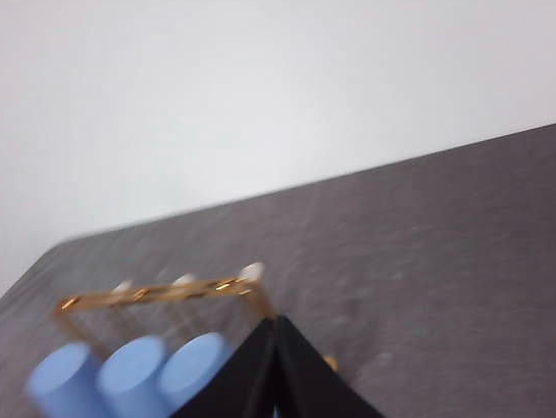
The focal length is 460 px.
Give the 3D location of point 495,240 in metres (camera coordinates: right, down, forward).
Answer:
(0.217, 0.032, 0.463)

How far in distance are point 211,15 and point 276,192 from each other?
281 mm

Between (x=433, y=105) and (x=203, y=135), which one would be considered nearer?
(x=433, y=105)

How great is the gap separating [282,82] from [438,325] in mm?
438

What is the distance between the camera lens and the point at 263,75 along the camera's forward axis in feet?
2.323

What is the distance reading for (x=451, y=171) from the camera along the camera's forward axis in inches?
23.34

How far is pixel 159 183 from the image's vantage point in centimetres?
84.6

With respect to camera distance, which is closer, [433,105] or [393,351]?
[393,351]

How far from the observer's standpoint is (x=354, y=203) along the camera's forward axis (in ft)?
2.050

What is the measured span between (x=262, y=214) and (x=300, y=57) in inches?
9.30

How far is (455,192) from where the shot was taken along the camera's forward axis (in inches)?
21.77

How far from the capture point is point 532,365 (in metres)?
0.354

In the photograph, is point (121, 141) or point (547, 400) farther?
point (121, 141)

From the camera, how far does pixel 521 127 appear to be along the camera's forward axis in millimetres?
628

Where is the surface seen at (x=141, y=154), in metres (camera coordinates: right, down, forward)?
(-0.245, -0.097, 0.825)

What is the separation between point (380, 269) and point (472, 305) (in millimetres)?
111

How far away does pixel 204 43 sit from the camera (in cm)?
70.5

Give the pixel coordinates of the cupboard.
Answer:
(158, 293)
